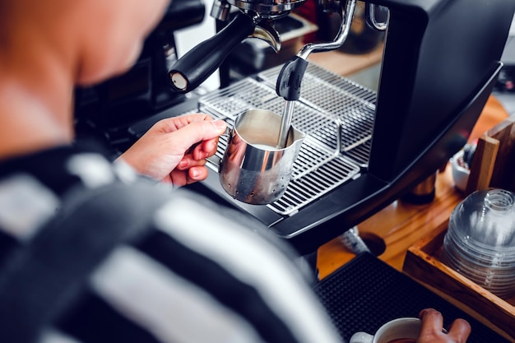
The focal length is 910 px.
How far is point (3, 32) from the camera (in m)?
0.704
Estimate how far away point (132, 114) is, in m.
1.553
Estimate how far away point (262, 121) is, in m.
1.156
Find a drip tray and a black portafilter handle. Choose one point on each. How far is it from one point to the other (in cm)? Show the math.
Drip tray: pixel (313, 117), depth ≈ 131.9 cm
Black portafilter handle: pixel (209, 54), depth ≈ 107.8 cm
Difference across the image ≈ 15.1 cm
Depth difference = 131.9 - 107.8 = 24.1 cm
Straight-line distance = √(difference across the image² + depth difference²) = √(15.1² + 24.1²) = 28.4 cm
